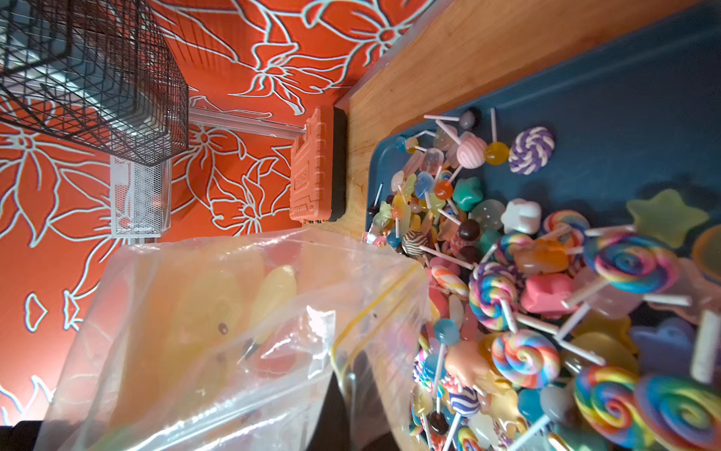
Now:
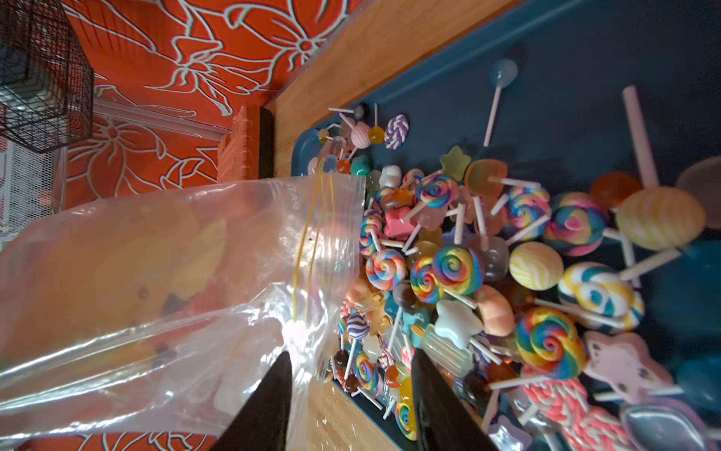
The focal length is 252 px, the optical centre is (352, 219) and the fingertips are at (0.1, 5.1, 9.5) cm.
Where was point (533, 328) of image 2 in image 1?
out of view
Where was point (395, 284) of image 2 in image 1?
[541, 384]
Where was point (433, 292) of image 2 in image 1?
[628, 433]
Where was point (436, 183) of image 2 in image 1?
[628, 249]
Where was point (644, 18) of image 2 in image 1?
out of view
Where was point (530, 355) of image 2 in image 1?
out of view
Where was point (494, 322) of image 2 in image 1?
out of view
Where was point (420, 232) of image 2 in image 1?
[587, 315]
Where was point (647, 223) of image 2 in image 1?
out of view
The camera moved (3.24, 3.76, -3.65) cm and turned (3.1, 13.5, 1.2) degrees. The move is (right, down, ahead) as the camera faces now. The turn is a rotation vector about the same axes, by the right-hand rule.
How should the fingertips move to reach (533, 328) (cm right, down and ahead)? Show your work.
In image 1: out of view, so can't triangulate
Depth ≈ 11.8 cm
Right of the camera ≈ 8.5 cm
Down from the camera ≈ 4.7 cm
Offset = (right, down, depth) − fingertips = (8.5, 4.7, 11.8) − (0.1, 5.1, 9.5) = (8.4, -0.4, 2.3) cm
Would the fingertips close on that exact spot? no
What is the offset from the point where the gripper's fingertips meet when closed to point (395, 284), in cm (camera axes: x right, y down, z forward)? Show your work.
In image 1: (541, 384)
Lens distortion: small
With the camera's turn undone = (541, 384) rotated by (-3.1, -13.5, -1.2) degrees = (468, 377)
Disparity in y = 377 − 284 = 93 px
Pixels from centre = 377 − 219 = 158 px
Depth = (focal length × move down − pixels from centre × move ahead) / disparity = (252 × 3.76 − 158 × (-3.65)) / 93 = (947.52 − (-576.7)) / 93 = 1524.22 / 93 = 16.4 cm
Right of the camera ≈ 2.8 cm
Down from the camera ≈ 3.9 cm
Offset = (right, down, depth) − fingertips = (2.8, 3.9, 16.4) − (0.1, 5.1, 9.5) = (2.7, -1.2, 6.9) cm
Would the fingertips close on that exact spot? no
